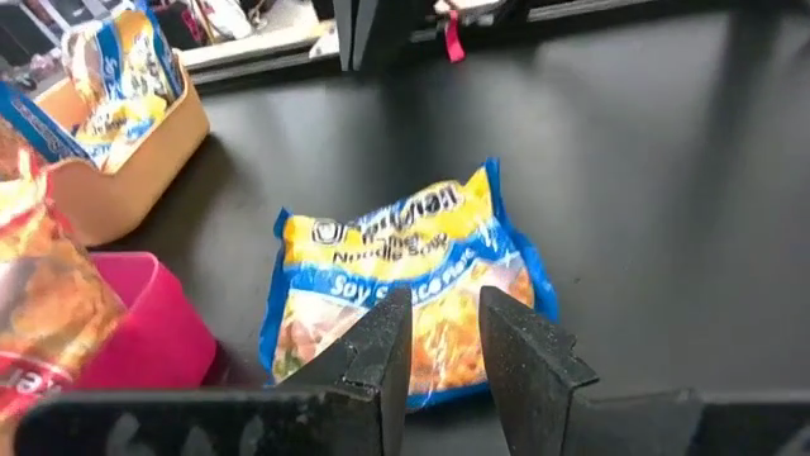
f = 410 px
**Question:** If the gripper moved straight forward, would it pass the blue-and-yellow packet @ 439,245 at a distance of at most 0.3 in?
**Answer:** No.

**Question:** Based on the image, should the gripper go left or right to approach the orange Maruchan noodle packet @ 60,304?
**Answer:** Left.

